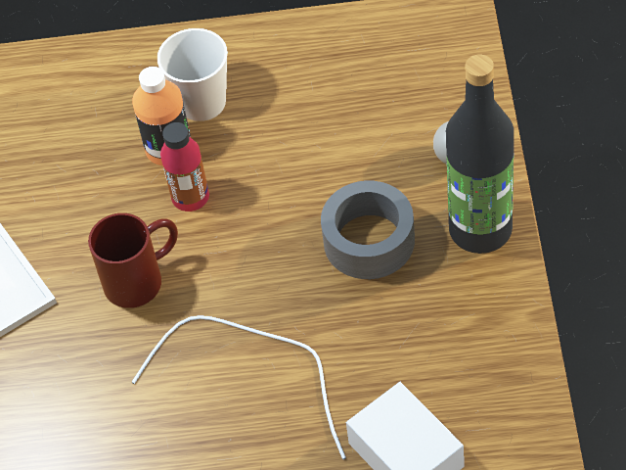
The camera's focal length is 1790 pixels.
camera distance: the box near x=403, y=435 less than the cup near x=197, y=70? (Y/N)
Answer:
Y.
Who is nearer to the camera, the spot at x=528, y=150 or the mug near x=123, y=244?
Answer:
mug near x=123, y=244
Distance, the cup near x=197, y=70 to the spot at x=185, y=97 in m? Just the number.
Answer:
0.07
